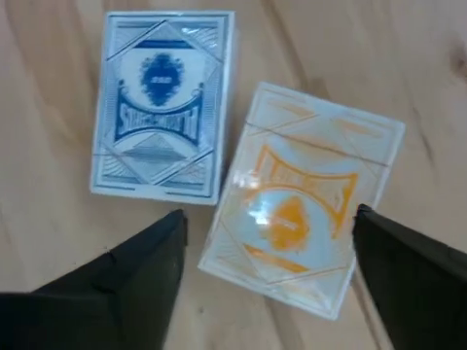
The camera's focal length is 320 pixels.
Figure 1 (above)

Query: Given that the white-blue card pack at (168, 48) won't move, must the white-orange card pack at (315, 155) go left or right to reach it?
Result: Left
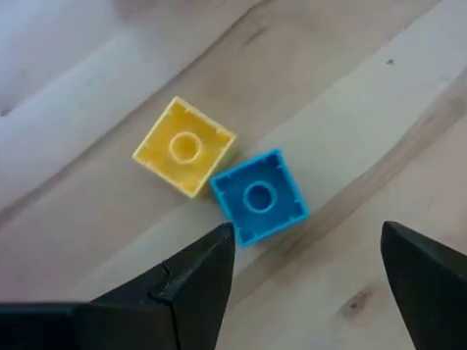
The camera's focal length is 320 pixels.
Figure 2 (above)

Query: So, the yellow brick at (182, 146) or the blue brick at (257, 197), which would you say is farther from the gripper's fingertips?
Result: The yellow brick
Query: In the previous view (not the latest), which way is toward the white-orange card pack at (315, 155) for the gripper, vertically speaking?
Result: Up
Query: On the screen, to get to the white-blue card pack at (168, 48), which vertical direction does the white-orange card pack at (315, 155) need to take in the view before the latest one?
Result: Up
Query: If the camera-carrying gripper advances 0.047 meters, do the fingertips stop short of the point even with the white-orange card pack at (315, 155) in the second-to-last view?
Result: No
